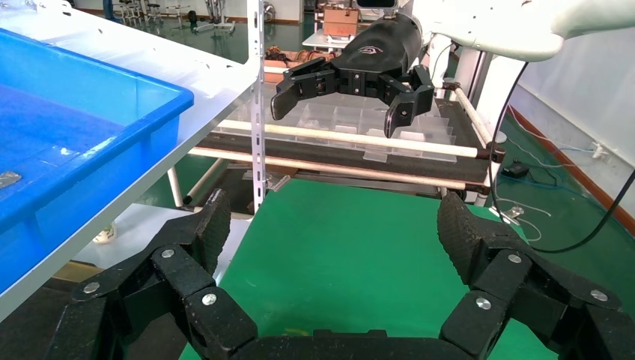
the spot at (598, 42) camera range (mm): 2628
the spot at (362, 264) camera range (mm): 609
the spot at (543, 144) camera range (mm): 3083
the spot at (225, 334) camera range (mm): 77
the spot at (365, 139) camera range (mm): 986
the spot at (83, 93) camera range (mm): 403
